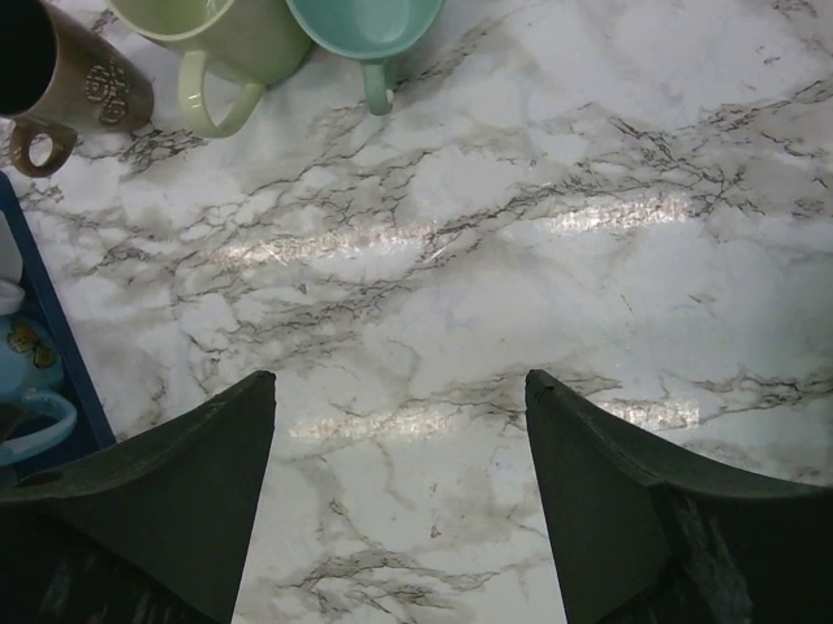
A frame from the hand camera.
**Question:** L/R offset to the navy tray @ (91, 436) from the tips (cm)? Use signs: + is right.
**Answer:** -23.9

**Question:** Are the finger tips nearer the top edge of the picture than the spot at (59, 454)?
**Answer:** yes

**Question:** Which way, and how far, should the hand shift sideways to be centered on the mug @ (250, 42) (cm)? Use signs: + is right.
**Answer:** -8.2

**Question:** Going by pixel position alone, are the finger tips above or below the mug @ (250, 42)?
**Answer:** below

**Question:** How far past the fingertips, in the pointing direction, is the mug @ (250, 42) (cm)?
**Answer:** 20.2

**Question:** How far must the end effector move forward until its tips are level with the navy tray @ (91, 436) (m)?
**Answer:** 0.095

